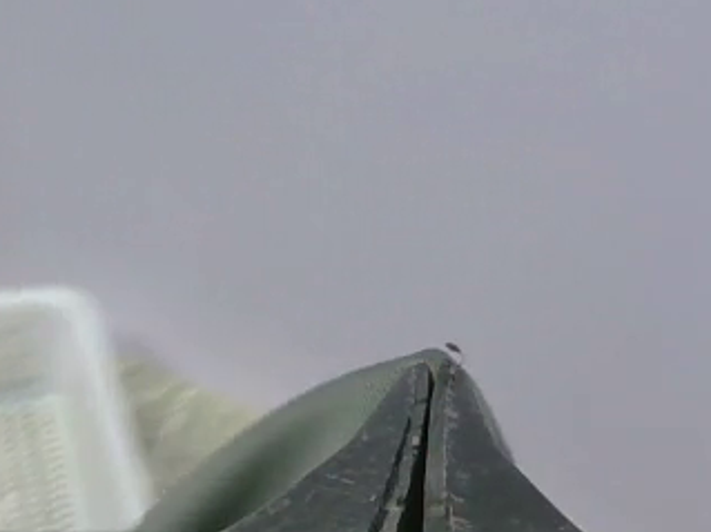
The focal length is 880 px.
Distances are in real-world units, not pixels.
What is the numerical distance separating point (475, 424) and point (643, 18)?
0.45 meters

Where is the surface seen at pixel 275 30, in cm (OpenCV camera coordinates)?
(-5.3, -16.0, 60.7)

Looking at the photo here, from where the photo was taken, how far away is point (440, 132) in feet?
1.98

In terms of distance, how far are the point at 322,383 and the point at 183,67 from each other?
30.0cm

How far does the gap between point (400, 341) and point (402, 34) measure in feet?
0.88

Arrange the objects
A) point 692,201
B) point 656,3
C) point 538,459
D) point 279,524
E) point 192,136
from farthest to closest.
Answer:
point 538,459, point 192,136, point 692,201, point 656,3, point 279,524

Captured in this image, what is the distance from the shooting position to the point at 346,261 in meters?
0.70

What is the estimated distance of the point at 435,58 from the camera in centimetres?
57.4

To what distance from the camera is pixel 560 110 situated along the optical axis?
559 millimetres

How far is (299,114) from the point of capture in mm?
641

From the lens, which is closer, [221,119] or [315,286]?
[221,119]

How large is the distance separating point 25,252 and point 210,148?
25.9 cm

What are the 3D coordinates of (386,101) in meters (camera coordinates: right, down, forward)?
(0.022, -0.113, 0.606)

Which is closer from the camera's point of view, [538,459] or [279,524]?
[279,524]

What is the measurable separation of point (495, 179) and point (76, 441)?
1.448 feet

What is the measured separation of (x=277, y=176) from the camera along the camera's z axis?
26.79 inches

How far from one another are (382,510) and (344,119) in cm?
55.6

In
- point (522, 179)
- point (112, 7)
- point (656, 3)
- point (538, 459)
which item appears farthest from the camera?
point (538, 459)

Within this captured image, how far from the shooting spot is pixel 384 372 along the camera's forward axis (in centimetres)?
76.3

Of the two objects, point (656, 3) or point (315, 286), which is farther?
point (315, 286)

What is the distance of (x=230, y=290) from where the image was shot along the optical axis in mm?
773

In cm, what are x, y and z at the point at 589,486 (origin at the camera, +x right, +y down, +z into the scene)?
(20.6, 19.4, 75.0)

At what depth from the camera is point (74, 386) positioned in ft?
2.58
